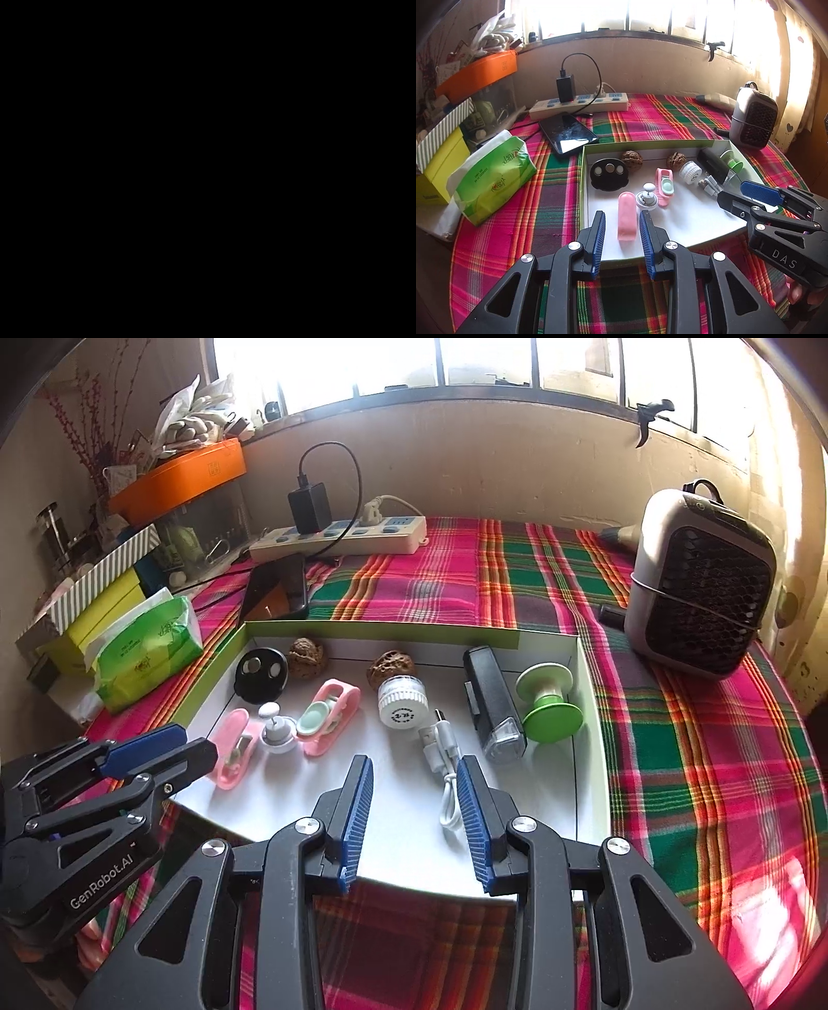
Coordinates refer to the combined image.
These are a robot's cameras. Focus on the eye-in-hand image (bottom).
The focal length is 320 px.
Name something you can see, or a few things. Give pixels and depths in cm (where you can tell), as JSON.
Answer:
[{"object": "black lamp", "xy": [489, 690], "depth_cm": 16.3}, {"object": "white cable", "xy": [443, 752]}, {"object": "green spool", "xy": [549, 700], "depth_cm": 15.4}, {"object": "small heater", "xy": [703, 592]}, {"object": "white cap", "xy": [403, 700], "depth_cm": 16.6}]

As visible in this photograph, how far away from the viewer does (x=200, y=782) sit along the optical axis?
0.167 meters

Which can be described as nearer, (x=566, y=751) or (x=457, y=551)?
(x=566, y=751)

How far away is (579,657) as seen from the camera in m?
0.165

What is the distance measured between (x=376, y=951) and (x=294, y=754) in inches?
4.72

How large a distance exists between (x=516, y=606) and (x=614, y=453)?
13.86 inches

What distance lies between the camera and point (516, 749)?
0.149 m

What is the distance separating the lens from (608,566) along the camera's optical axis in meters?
0.309

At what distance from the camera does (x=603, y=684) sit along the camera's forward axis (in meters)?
0.191

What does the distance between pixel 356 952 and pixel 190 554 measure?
0.570m

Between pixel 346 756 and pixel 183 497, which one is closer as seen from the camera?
pixel 346 756

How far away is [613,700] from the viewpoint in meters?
0.181

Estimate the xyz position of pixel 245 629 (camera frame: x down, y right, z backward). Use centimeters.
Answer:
(-4.4, -13.1, -22.5)

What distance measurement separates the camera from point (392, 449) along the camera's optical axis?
1.312 feet

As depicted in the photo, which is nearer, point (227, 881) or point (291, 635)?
point (227, 881)

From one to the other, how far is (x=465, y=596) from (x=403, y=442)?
1.059 ft

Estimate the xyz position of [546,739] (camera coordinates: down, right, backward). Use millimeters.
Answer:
(30, 73, -162)

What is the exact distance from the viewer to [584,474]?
0.350m
